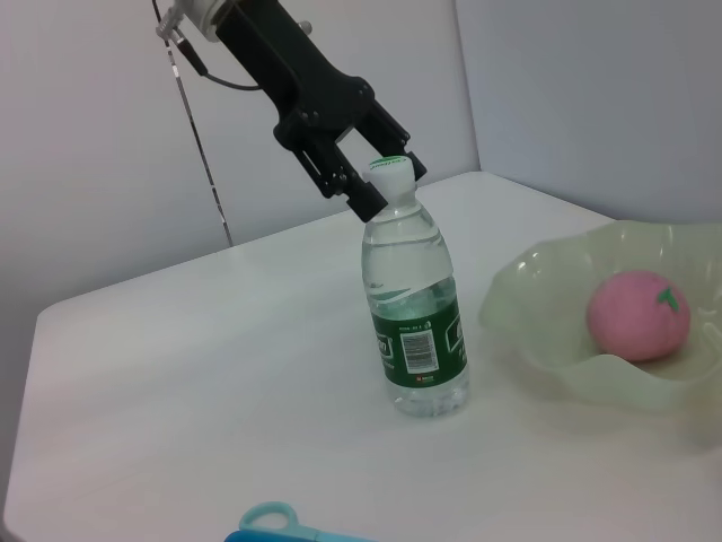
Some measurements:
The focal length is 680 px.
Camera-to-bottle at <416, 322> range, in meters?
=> The bottle at <416, 322> appears at a camera distance of 0.440 meters.
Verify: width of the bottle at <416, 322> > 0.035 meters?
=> Yes
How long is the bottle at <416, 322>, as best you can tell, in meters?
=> Lengthwise, the bottle at <416, 322> comes in at around 0.179 meters.
